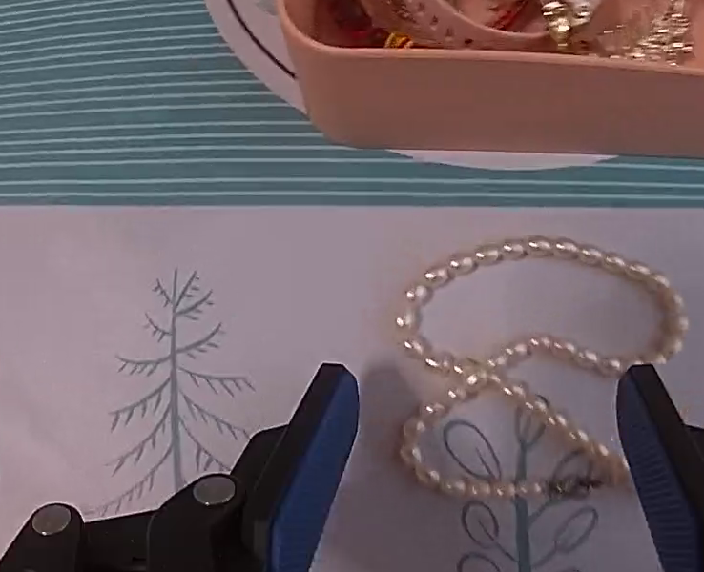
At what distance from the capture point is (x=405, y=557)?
133 mm

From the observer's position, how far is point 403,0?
14.1cm

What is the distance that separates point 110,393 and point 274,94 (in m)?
0.092

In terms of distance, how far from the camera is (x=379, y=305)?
145 millimetres

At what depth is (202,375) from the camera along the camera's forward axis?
144mm

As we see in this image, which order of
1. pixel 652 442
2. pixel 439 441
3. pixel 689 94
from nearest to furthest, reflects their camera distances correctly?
pixel 652 442 → pixel 689 94 → pixel 439 441

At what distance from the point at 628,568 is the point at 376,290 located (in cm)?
9.8

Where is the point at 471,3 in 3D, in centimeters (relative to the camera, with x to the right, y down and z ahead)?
(3.3, -8.4, 15.7)

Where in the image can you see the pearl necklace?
[538,348]

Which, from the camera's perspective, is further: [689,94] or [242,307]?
[242,307]

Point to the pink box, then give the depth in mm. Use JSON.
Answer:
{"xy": [600, 103], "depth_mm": 120}

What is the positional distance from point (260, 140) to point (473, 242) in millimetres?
63

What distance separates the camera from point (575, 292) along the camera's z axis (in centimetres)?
14.2

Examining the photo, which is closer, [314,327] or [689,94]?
[689,94]

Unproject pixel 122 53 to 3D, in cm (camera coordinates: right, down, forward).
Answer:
(-7.5, -6.8, 16.3)

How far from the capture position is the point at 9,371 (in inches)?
5.79

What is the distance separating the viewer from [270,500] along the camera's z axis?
0.274ft

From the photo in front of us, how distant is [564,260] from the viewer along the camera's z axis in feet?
0.471

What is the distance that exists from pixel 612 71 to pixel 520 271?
2.23 inches
